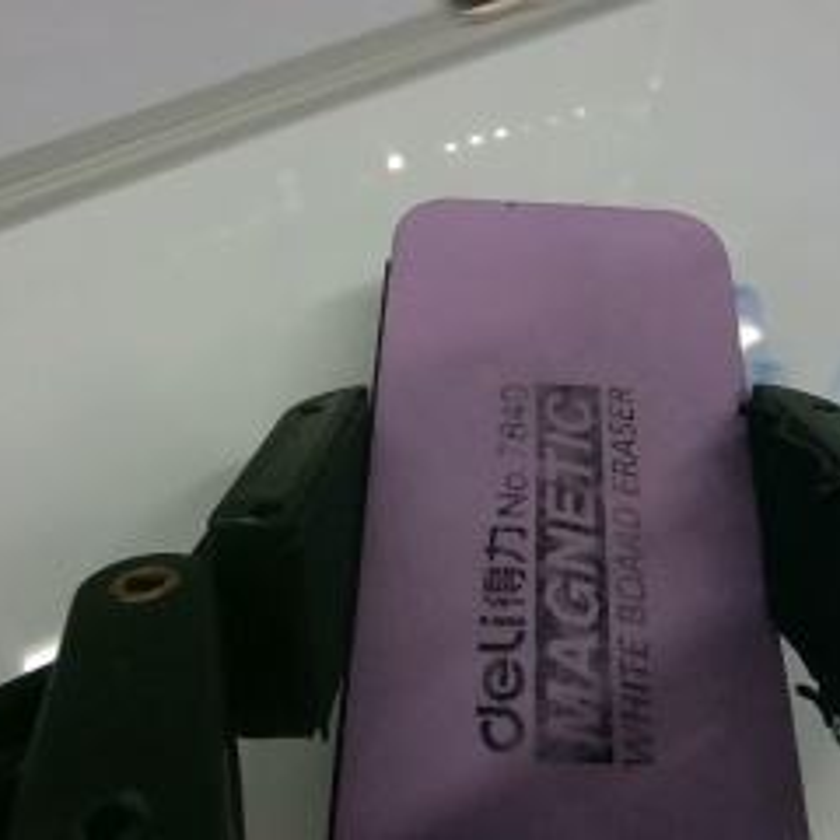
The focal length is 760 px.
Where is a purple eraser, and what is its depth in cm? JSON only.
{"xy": [572, 701], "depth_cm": 7.6}
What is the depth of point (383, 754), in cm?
7.4
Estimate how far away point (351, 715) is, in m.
0.075
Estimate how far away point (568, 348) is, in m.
0.095
